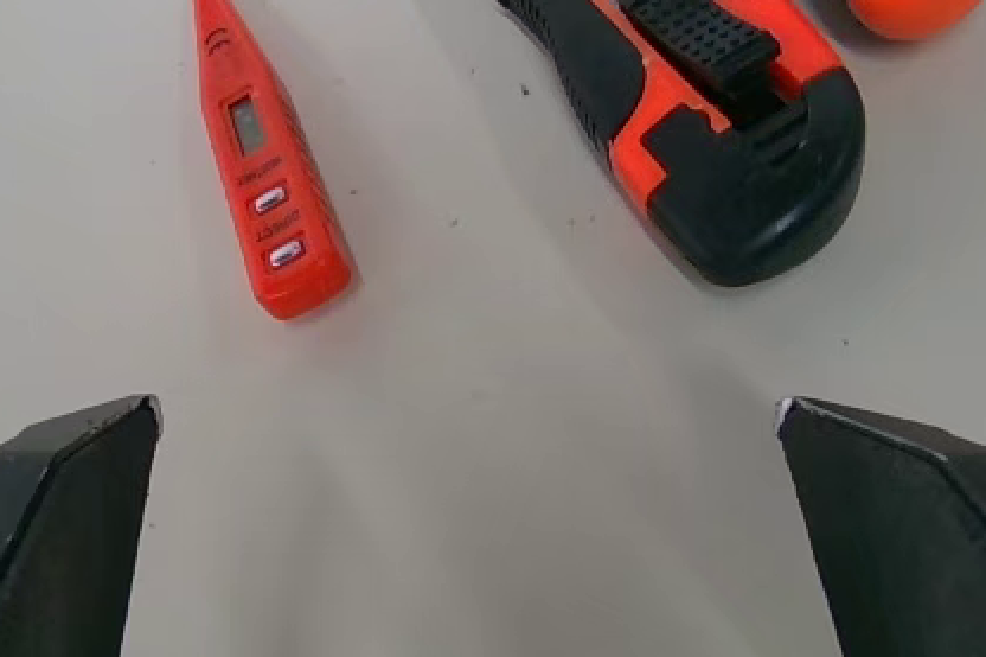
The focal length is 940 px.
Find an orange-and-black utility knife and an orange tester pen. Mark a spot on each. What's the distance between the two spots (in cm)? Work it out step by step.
Orange-and-black utility knife: pixel (719, 105), depth: about 14.1 cm
Orange tester pen: pixel (297, 262), depth: about 15.2 cm
Difference across the image: about 6.9 cm
Depth difference = 15.2 - 14.1 = 1.1 cm
Distance = sqrt(difference across the image^2 + depth difference^2) = sqrt(6.9^2 + 1.1^2) = 7.0 cm
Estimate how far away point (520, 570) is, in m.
0.129
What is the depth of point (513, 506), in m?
0.133
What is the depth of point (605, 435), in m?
0.133
